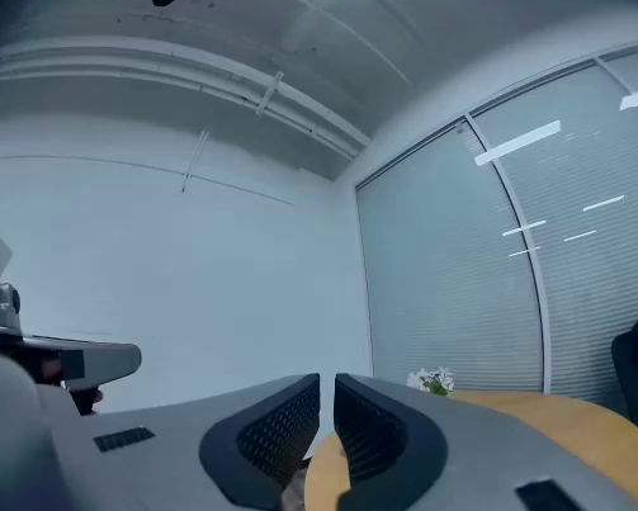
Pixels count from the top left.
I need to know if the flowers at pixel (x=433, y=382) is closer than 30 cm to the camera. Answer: nope
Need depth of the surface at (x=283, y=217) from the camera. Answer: 144.2 cm
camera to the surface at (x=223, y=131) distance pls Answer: 136.2 cm
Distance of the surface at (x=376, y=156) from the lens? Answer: 150.1 cm
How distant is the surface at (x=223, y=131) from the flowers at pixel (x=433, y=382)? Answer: 205.1 cm
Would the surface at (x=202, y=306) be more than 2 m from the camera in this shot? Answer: nope
